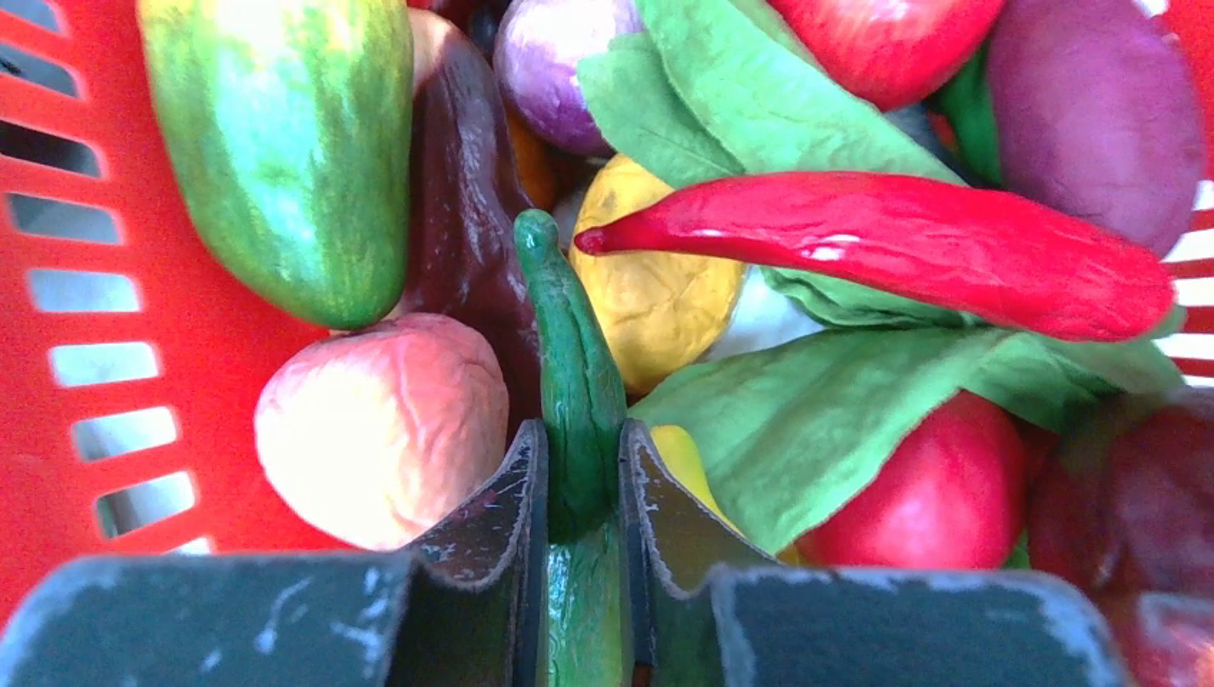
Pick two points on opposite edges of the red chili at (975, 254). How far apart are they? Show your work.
Actual size ≈ 13.4 cm
Edges: (665, 198), (1173, 291)
Apparent size = √((1173 − 665)² + (291 − 198)²) = 516 px
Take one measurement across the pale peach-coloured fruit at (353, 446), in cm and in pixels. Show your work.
Actual size ≈ 6.0 cm
Edges: (265, 476), (507, 395)
Apparent size = √((507 − 265)² + (476 − 395)²) = 255 px
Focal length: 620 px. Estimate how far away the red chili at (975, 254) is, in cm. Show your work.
Distance = focal length × actual size / apparent size = 620 × 13.4 / 516 = 16.1 cm
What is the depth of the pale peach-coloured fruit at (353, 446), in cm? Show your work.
Distance = focal length × actual size / apparent size = 620 × 6.0 / 255 = 14.6 cm
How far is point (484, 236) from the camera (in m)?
0.185
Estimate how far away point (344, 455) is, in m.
0.138
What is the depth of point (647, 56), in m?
0.160
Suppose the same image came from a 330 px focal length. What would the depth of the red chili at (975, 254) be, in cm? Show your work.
Distance = focal length × actual size / apparent size = 330 × 13.4 / 516 = 8.6 cm
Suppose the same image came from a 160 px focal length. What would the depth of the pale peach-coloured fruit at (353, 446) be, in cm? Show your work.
Distance = focal length × actual size / apparent size = 160 × 6.0 / 255 = 3.8 cm
